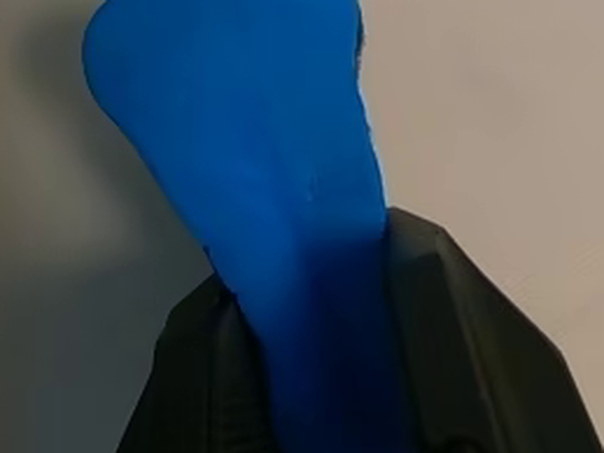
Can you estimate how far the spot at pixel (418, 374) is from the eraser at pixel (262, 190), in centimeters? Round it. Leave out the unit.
4
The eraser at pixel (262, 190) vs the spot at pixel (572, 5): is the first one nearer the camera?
Yes.
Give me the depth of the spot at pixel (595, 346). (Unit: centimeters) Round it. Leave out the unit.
16
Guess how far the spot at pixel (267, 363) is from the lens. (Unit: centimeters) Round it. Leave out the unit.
12
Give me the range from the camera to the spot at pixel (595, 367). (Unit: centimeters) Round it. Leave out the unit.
16
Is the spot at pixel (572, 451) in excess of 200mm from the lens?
No.
